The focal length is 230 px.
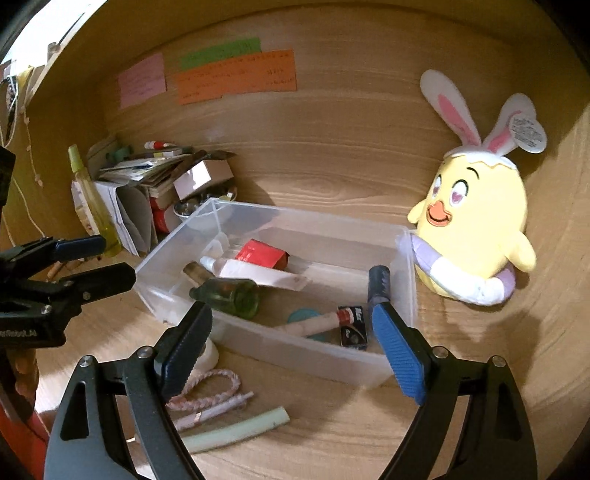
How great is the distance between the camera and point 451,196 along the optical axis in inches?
7.65

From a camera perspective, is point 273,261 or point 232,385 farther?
point 273,261

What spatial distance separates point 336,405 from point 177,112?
1.576 ft

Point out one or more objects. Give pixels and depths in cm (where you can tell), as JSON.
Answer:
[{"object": "red box", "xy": [263, 255], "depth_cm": 27.6}, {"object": "green glass bottle", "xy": [232, 296]}, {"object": "yellow-green spray bottle", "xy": [94, 206], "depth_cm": 27.8}, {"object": "clear plastic bin", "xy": [403, 281]}, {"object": "white tube", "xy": [254, 273]}, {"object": "pale green tube", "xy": [239, 429], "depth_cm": 13.2}]

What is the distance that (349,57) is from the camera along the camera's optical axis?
22.4 cm

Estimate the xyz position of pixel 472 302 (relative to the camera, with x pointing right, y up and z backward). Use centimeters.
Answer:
(16.7, -5.8, -16.2)

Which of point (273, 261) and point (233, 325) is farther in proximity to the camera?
point (273, 261)

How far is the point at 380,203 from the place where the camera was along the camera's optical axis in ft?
1.122

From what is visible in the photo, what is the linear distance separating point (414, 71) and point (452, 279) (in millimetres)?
258

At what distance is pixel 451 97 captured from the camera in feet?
0.609

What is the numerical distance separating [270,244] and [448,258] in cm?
22.3

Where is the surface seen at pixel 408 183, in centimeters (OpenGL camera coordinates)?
(17.0, 8.5, -30.8)

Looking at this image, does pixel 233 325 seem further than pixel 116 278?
Yes

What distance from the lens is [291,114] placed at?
0.297 m

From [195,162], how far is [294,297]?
244 mm

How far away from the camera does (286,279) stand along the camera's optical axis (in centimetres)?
23.6

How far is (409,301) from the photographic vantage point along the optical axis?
0.161m

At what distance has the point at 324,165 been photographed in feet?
1.091
